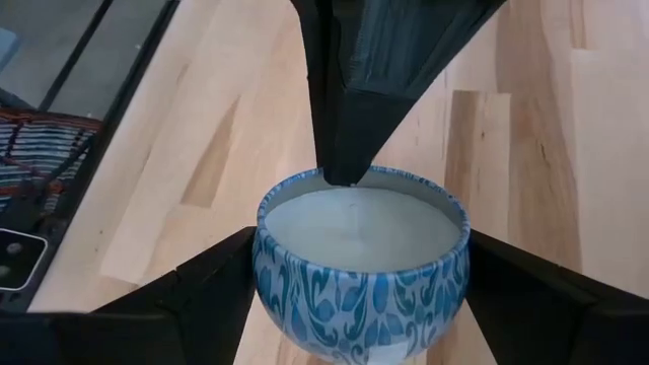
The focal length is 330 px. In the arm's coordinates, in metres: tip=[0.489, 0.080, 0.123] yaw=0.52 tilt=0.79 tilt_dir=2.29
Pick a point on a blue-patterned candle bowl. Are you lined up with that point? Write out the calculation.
Blue-patterned candle bowl: at (361, 317)
Where the gripper would land, going straight down: (362, 238)
Error right in the picture ≈ 0.002 m
Error up in the picture ≈ -0.025 m
Picture right, in the arm's axes = (cos(yaw), sin(yaw)) = (cos(0.52), sin(0.52)) = (0.868, 0.497)
Picture up, in the arm's axes = (-sin(yaw), cos(yaw)) = (-0.497, 0.868)
Move = error right × picture right + error up × picture up = 0.002 × (0.868, 0.497) + (-0.025) × (-0.497, 0.868) = (0.014, -0.021) m
Target = tip + move = (0.489, 0.080) + (0.014, -0.021) = (0.503, 0.059) m
Length of the move = √(0.014² + (-0.021)²) = 0.025 m
Lined up (within 0.02 m)? 0.025 ≥ 0.02, so no
